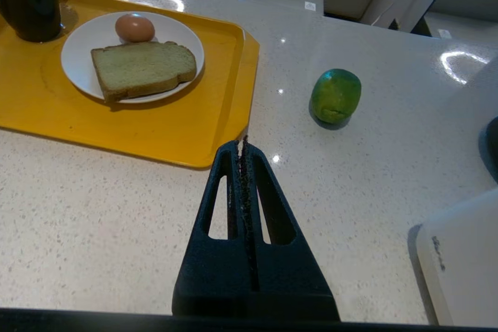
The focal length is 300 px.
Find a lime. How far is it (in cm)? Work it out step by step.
Location: (336, 89)
Endpoints: (325, 121), (346, 70)
Size in the image = sqrt((346 - 325)**2 + (121 - 70)**2) = 55 px
Actual size ~ 6.6 cm
Depth = focal length * actual size / size in the image = 300 * 6.6 / 55 = 36.0 cm
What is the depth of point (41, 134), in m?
0.34
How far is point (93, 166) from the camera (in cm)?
32.9
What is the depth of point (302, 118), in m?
0.40
